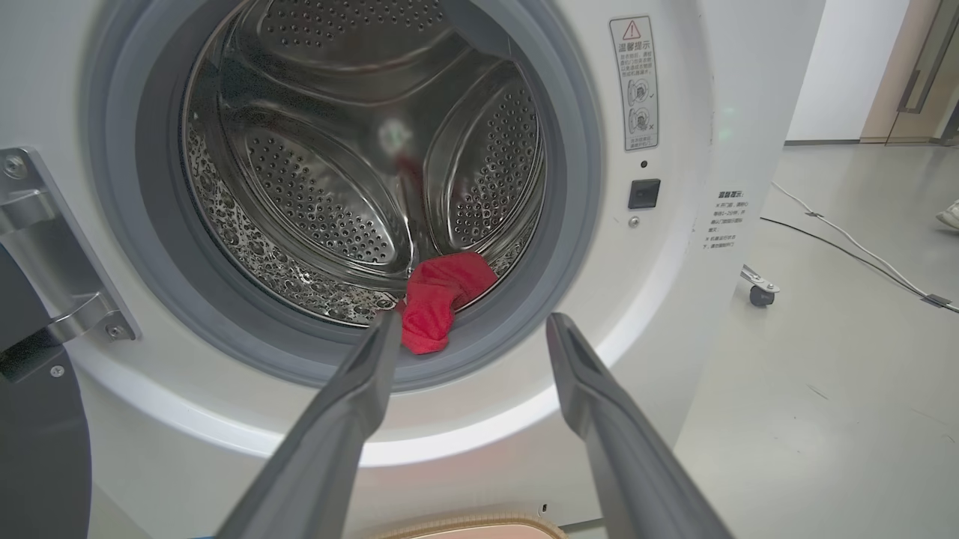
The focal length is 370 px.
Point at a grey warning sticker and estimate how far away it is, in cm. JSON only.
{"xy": [634, 83], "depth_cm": 19.5}
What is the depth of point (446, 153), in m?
0.551
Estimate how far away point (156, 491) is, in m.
0.301
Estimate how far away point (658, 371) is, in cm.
30.8
